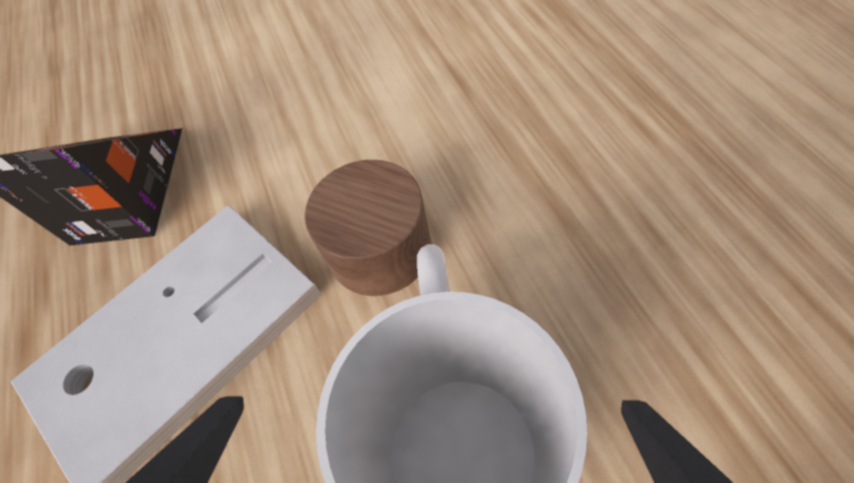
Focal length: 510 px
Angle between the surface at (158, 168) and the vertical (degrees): 0
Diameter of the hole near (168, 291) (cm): 0.6
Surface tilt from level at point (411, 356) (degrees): 85
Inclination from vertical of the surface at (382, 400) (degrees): 7
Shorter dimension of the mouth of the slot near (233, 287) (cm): 0.8
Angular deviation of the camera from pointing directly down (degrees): 31
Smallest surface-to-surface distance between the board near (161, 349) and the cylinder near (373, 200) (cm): 1.0
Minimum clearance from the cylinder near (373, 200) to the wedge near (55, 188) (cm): 10.1
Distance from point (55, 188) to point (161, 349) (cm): 9.2
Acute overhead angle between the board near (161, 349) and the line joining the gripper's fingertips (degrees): 47
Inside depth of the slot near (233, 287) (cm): 0.4
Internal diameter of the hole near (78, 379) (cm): 1.4
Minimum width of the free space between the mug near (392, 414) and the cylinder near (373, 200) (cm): 1.5
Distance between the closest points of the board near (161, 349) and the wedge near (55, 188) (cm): 2.7
